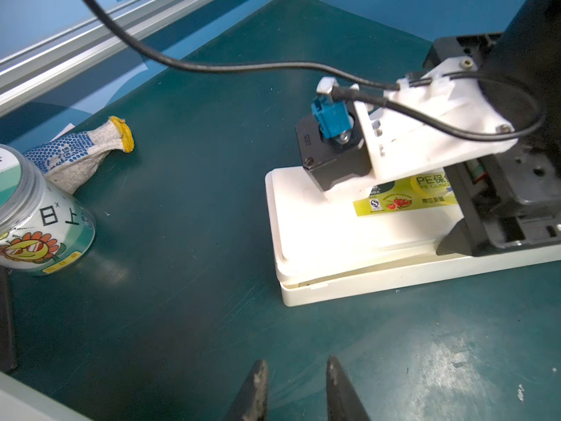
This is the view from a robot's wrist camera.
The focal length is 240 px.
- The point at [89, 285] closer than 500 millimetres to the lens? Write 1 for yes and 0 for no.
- 1
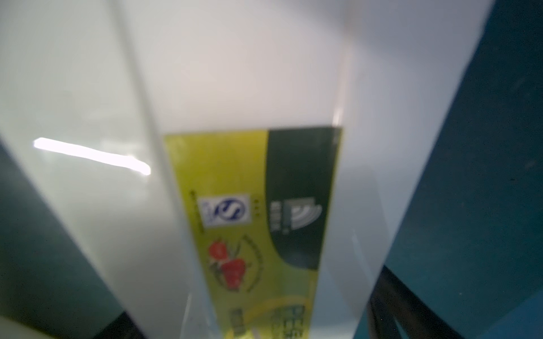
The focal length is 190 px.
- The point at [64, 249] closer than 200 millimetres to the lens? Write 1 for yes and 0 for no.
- 1
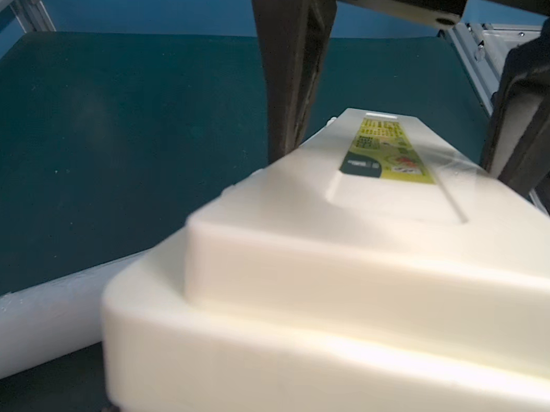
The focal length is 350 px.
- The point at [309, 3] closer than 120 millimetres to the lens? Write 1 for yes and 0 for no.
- 1
